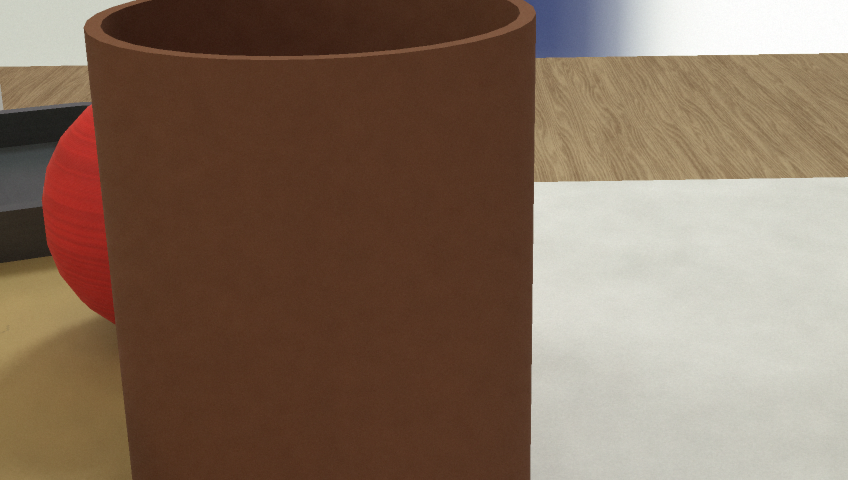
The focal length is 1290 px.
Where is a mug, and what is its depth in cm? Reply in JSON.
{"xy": [320, 235], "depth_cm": 21.8}
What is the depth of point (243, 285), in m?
0.222
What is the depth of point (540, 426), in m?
0.326
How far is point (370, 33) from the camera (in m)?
0.288
